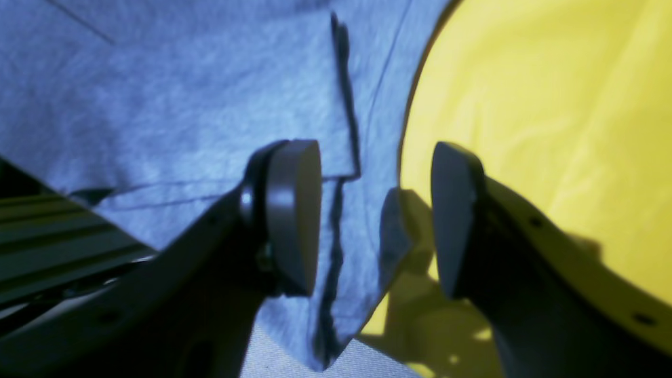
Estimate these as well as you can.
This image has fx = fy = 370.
[request] Could you estimate how far the point at (652, 195) is from the camera in cm?
[reply] 16.4 cm
[request] Which object lies further away from the lens, the point at (301, 41) or the point at (563, 105)?
[reply] The point at (301, 41)
[request] How far away from the viewer does the point at (277, 254) sit in cm?
[reply] 9.2 cm
[request] I want to know how far the point at (607, 150) is from the camera. Give it in cm.
[reply] 16.7 cm
[request] When you look at this photo, can you tell me which of the two, the point at (468, 338) or the point at (203, 172), is positioned farther away from the camera that took it?
[reply] The point at (203, 172)
